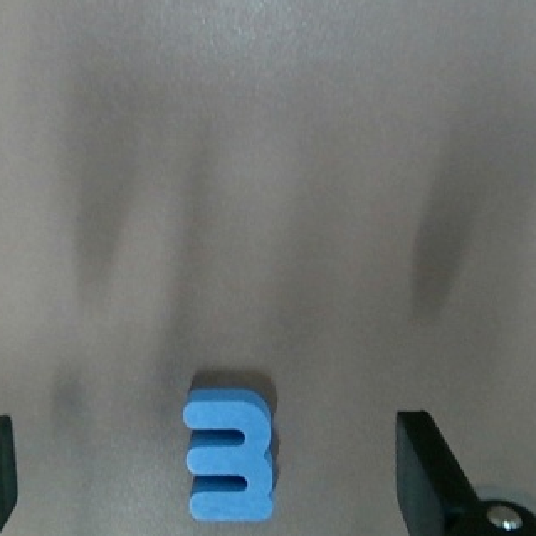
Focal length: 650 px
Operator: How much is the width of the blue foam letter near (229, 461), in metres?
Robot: Maybe 0.023m.
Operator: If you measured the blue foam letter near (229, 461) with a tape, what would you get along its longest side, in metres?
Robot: It's about 0.038m long.
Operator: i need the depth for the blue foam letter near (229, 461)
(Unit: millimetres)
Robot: I'd estimate 179mm.
